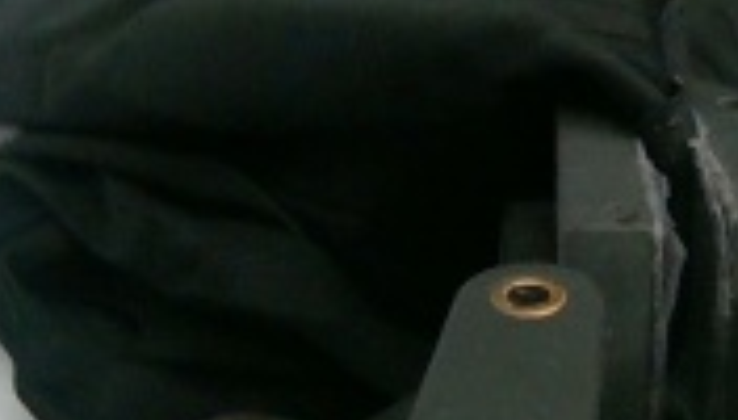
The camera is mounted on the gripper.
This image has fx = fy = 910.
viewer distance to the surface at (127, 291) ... 13.2 centimeters.
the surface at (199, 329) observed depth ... 13.1 centimeters.
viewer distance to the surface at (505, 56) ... 10.8 centimeters.
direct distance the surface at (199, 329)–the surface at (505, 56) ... 5.5 centimeters.
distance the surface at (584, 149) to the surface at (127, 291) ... 6.6 centimeters.
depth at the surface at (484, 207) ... 13.1 centimeters.
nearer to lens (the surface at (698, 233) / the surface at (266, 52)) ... The surface at (698, 233).
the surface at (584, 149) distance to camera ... 9.6 centimeters.
